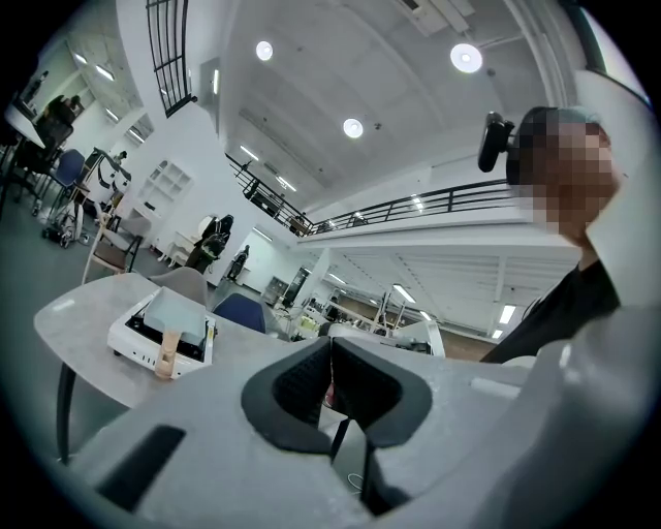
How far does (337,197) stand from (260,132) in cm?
498.2

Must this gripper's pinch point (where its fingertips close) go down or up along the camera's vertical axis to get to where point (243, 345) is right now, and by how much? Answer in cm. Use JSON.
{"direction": "down", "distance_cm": 32.9}

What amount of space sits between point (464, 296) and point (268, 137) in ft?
31.795

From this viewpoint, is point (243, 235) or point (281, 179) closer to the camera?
point (243, 235)

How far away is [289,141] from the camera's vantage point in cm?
578.1

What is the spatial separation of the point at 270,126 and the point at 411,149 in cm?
596.0

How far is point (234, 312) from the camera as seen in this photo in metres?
1.024

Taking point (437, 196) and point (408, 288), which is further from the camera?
point (408, 288)

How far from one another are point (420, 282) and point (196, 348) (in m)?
4.292

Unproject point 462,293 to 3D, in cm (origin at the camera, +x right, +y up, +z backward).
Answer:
(316.1, -74.0, -307.4)

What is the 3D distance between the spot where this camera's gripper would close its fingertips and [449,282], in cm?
395.4

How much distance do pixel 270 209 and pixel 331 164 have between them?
3.265 metres

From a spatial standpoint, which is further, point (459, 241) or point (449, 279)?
point (449, 279)

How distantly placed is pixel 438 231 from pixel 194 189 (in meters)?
5.122

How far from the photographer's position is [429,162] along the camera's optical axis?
3193mm

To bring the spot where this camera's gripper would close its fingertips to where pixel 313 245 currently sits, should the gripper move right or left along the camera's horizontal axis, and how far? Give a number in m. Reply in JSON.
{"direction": "left", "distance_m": 0.587}

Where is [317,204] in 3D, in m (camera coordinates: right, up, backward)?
(-0.727, 3.213, -8.097)

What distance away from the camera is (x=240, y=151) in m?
7.138

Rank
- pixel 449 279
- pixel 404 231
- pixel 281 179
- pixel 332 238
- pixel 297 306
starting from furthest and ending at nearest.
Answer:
pixel 281 179
pixel 332 238
pixel 297 306
pixel 449 279
pixel 404 231

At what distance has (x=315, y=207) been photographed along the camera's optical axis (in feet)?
26.847

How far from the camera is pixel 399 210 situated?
130.27 inches

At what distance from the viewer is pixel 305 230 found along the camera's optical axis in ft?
21.680

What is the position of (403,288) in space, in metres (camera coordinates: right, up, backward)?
(2.022, -0.714, -4.101)

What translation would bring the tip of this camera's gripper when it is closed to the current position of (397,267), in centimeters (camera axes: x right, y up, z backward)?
(143.9, -2.9, -314.9)

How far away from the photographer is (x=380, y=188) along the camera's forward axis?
196.21 inches

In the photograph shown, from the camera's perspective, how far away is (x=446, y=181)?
2695mm

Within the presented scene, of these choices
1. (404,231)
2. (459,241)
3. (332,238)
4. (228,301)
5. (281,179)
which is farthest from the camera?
(281,179)
